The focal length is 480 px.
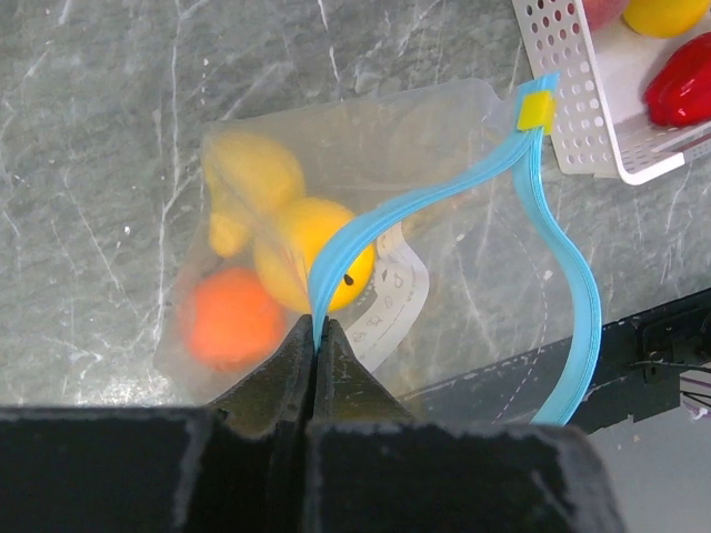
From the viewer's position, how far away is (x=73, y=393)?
0.377 metres

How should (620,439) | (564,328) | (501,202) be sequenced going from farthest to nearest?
(620,439) > (564,328) > (501,202)

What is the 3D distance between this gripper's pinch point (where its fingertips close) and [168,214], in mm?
273

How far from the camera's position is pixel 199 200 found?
1.253ft

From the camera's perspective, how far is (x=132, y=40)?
13.85 inches

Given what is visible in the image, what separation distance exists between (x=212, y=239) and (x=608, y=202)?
39.0cm

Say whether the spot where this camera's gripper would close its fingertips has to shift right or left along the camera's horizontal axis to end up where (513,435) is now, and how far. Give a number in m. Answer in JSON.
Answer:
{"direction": "right", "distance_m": 0.021}

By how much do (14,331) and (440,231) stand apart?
0.362 m

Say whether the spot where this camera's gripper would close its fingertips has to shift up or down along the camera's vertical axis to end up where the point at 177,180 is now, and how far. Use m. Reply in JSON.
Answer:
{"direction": "up", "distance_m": 0.087}

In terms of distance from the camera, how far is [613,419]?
53.2 cm

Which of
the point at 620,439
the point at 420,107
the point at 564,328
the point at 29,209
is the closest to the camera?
the point at 29,209

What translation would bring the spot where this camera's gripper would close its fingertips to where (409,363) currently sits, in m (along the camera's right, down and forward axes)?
(0.062, 0.074, 0.310)

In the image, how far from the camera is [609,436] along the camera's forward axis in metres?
0.535

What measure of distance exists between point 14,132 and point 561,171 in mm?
468

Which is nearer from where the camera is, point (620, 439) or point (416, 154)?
point (416, 154)

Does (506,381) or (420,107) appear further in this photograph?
(506,381)

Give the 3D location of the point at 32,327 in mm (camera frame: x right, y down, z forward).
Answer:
(-250, 47, 361)

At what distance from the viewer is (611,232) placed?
1.637 ft

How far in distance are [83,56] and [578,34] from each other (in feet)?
1.229

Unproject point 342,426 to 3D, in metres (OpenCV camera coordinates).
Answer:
(-0.001, 0.011, 0.034)

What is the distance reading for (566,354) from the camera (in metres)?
0.505

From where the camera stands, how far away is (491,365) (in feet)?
1.582

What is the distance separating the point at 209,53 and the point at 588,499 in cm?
40.3

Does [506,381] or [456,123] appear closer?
[456,123]

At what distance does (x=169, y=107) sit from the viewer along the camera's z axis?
366 millimetres

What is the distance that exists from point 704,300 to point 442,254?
327mm

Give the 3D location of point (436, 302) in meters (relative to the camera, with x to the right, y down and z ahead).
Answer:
(0.076, 0.034, 0.455)
